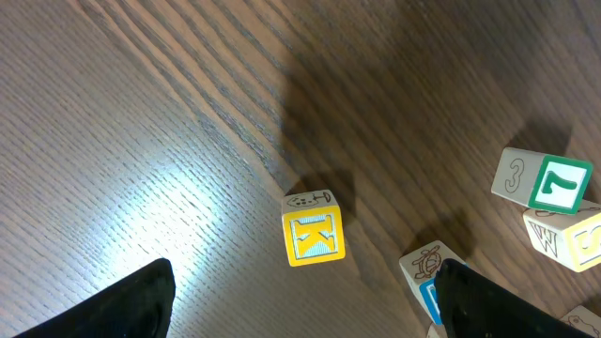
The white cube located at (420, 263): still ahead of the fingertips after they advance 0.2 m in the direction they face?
No
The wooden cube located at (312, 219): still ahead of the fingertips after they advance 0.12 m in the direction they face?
No
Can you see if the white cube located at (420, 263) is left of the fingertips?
No
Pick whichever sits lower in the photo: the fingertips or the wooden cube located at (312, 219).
The fingertips
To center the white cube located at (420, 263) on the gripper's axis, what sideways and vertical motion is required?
Right: 0.072 m and down: 0.059 m
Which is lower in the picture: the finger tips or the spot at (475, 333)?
The spot at (475, 333)
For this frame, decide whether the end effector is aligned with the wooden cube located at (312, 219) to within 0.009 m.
No
